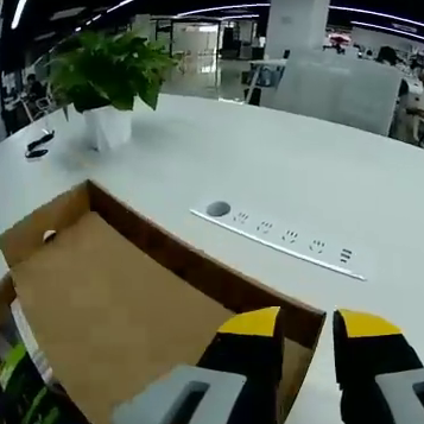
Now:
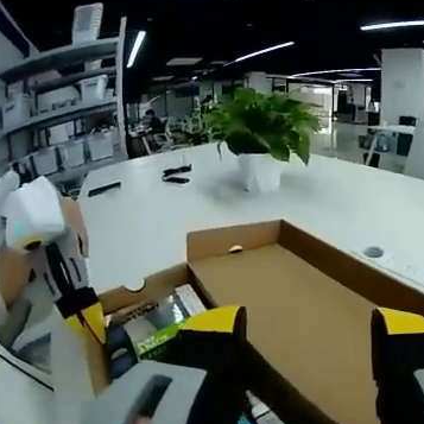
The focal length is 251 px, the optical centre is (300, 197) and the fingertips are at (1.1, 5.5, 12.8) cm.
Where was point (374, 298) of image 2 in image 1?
[199, 285]
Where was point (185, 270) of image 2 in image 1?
[9, 281]
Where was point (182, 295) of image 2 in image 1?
[14, 312]
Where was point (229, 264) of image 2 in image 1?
[52, 255]
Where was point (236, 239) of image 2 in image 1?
[44, 224]
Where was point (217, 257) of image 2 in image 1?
[39, 250]
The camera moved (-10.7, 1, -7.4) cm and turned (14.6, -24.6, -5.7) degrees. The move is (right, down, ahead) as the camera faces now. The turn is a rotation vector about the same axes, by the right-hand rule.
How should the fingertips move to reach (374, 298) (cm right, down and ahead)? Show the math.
Match in image 1: (199, 285)
Lens distortion: too large to triangulate
Estimated depth ≈ 27.2 cm
Right of the camera ≈ 8.8 cm
Down from the camera ≈ 12.0 cm
From the fingertips = (right, down, depth) − fingertips = (8.8, 12.0, 27.2) − (1.1, 5.5, 12.8) = (7.7, 6.5, 14.4) cm
Between the fingers? no
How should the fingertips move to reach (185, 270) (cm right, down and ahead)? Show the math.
Match in image 1: (9, 281)
Lens distortion: too large to triangulate
Estimated depth ≈ 29.0 cm
Right of the camera ≈ -14.7 cm
Down from the camera ≈ 9.4 cm
From the fingertips = (right, down, depth) − fingertips = (-14.7, 9.4, 29.0) − (1.1, 5.5, 12.8) = (-15.8, 3.9, 16.2) cm
Between the fingers? no
